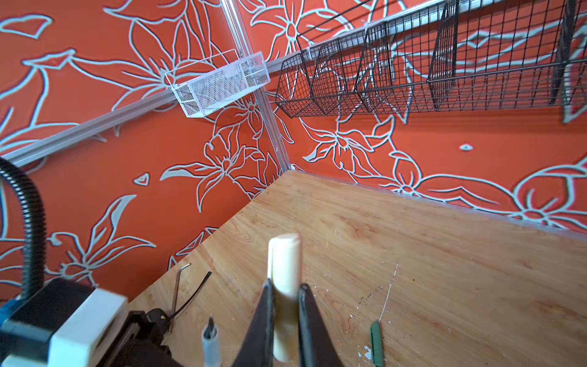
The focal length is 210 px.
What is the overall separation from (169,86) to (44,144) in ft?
1.009

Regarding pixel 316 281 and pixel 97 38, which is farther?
pixel 97 38

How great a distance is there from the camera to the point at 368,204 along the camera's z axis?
0.588m

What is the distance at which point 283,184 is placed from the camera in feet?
2.733

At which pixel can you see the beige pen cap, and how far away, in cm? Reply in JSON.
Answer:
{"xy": [285, 263], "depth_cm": 8.4}

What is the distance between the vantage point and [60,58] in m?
0.466

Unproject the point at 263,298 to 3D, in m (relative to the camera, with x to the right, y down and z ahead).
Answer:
(-0.009, 0.045, 0.082)

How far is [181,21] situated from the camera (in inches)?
24.05

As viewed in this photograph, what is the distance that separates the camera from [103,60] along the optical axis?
1.682 ft

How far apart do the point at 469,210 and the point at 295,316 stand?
1.880 ft

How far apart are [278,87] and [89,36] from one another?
1.651 feet

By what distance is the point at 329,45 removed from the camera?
0.493 meters

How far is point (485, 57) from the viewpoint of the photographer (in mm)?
347

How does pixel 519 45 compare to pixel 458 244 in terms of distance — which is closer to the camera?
pixel 519 45

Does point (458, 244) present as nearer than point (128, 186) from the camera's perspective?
Yes

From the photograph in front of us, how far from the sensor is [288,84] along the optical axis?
0.694m

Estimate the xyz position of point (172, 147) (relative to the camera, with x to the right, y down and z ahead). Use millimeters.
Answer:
(-357, -87, 644)

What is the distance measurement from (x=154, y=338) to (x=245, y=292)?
0.302 meters
